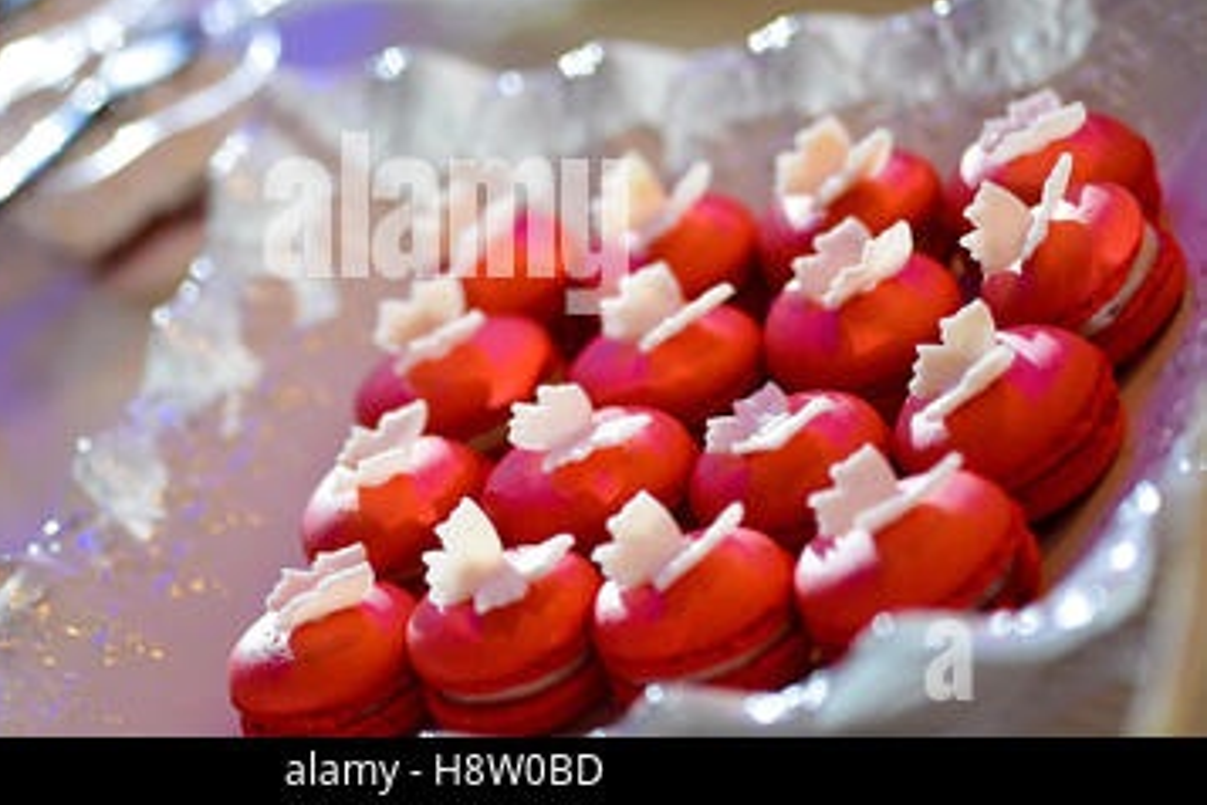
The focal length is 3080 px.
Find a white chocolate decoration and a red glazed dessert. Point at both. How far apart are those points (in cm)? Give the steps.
White chocolate decoration: pixel (485, 563), depth ≈ 61.8 cm
Red glazed dessert: pixel (911, 546), depth ≈ 57.8 cm
Difference in the image plane ≈ 8.0 cm
Depth difference = 61.8 - 57.8 = 4.0 cm
Total distance = sqrt(difference in the image plane^2 + depth difference^2) = sqrt(8.0^2 + 4.0^2) = 8.9 cm
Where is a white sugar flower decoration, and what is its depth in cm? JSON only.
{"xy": [873, 492], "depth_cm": 59.0}
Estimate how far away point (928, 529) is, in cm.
57.8
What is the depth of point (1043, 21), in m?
0.709
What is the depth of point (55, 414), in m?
0.810
